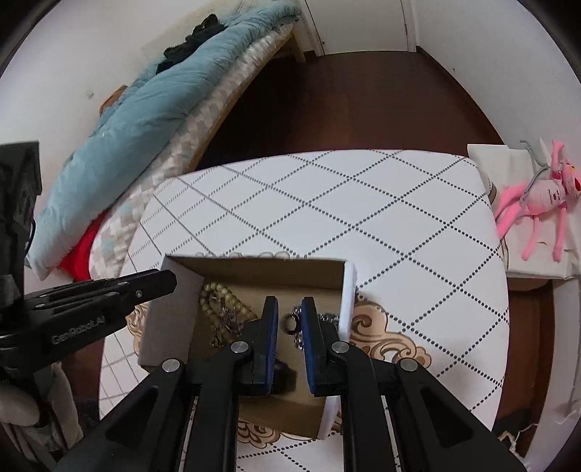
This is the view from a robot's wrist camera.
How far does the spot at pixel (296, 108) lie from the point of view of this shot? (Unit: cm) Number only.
111.5
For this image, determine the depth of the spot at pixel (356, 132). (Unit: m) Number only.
0.894
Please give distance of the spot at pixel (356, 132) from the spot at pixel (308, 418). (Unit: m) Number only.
1.043
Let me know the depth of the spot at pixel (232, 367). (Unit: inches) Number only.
2.5
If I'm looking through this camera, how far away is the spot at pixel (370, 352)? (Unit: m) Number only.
0.170
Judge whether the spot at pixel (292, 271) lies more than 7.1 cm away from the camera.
yes
